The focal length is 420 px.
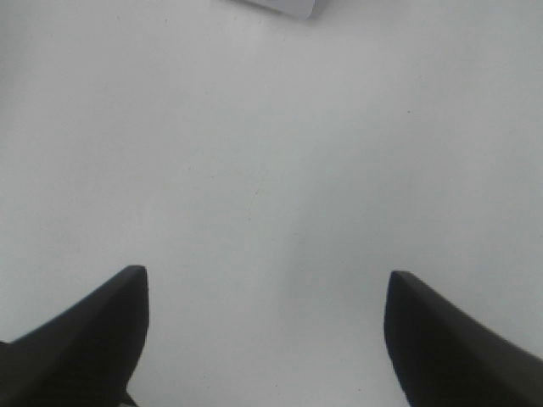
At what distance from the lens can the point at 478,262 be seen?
35.8 centimetres

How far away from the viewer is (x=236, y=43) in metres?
0.37

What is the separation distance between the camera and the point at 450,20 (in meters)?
0.39

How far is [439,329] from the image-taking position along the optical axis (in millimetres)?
92

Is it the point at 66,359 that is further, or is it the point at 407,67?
the point at 407,67

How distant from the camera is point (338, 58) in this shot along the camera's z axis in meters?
0.38

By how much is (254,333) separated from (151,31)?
0.26 meters

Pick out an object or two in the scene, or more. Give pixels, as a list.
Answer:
- microwave [280,8]

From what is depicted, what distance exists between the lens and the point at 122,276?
10.5 cm

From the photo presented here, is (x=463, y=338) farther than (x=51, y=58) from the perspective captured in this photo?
No

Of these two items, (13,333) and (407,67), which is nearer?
(13,333)

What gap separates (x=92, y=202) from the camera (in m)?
0.34

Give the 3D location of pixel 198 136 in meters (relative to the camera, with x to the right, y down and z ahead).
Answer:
(-0.061, -0.043, 0.354)

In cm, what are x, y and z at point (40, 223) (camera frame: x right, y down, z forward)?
(-17.9, 2.7, 33.2)

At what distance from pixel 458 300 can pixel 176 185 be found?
0.25 meters

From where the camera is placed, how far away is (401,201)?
1.183 feet

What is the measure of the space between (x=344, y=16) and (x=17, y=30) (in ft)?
0.91

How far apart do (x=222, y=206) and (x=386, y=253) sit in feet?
0.46
